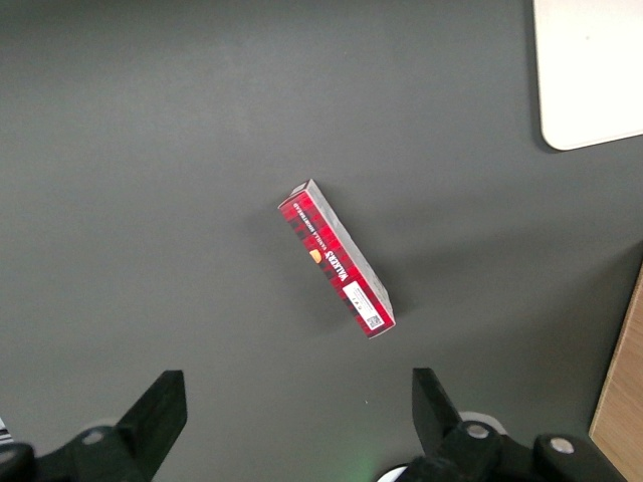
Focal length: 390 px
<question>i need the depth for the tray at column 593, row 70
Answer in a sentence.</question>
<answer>That's 50.8 centimeters.</answer>
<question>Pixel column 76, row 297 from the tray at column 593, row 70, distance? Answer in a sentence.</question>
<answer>The distance is about 81.7 centimeters.</answer>
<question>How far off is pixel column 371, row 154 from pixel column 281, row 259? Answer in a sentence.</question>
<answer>I get 20.4 centimeters.</answer>
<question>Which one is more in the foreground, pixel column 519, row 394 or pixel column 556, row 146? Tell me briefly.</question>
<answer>Should be pixel column 556, row 146.</answer>
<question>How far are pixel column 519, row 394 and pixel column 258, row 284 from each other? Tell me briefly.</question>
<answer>Estimated: 47.5 centimeters.</answer>
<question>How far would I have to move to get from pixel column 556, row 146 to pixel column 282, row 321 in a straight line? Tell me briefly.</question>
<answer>Best guess: 47.4 centimeters.</answer>
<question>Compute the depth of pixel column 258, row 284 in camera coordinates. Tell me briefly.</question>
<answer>Depth: 60.6 centimeters.</answer>
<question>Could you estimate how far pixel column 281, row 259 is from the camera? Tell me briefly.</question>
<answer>59.3 centimeters or so.</answer>
